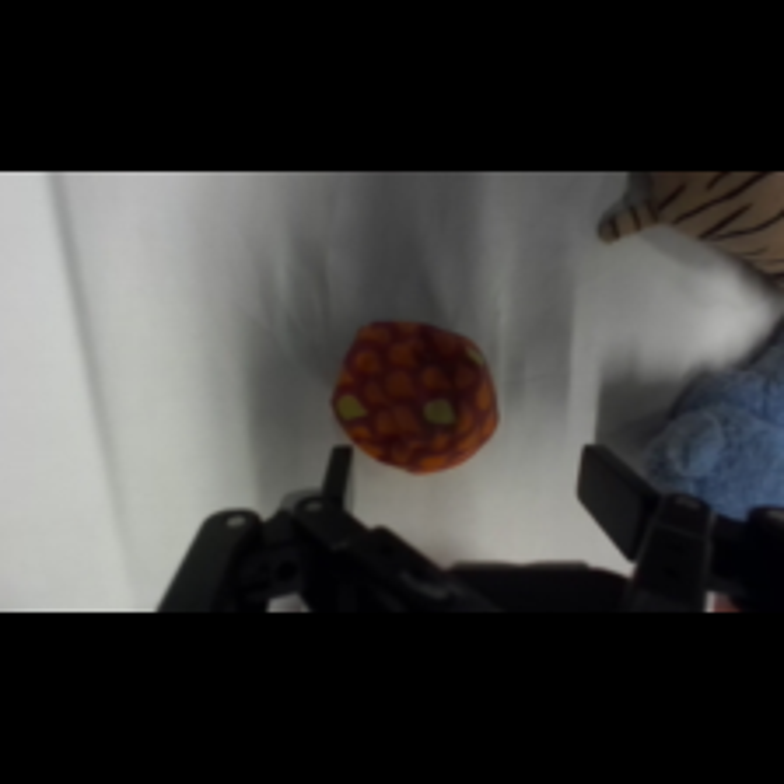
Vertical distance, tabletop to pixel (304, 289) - 0.0 cm
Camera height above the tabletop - 20.2 cm
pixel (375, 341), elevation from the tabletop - 3.5 cm
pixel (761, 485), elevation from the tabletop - 6.7 cm
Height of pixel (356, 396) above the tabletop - 3.7 cm
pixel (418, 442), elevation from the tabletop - 4.8 cm
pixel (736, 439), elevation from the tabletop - 5.7 cm
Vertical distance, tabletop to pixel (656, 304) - 0.0 cm
